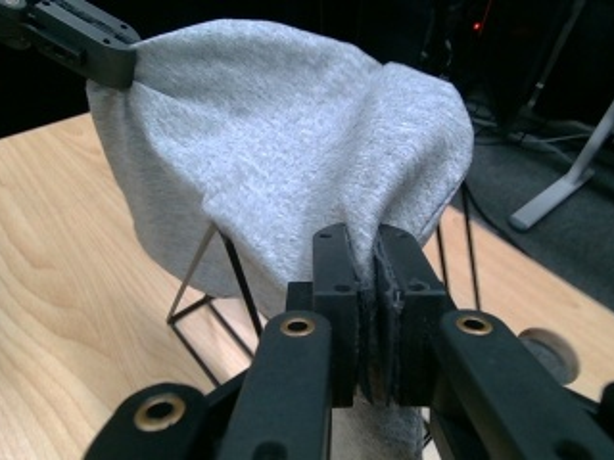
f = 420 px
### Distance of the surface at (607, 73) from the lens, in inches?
64.2 in

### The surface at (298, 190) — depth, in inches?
6.4 in

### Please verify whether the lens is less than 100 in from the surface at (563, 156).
Yes

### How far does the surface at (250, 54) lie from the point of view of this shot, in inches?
7.7 in

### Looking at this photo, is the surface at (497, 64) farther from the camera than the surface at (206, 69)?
Yes

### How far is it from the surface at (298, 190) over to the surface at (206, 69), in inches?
3.1 in

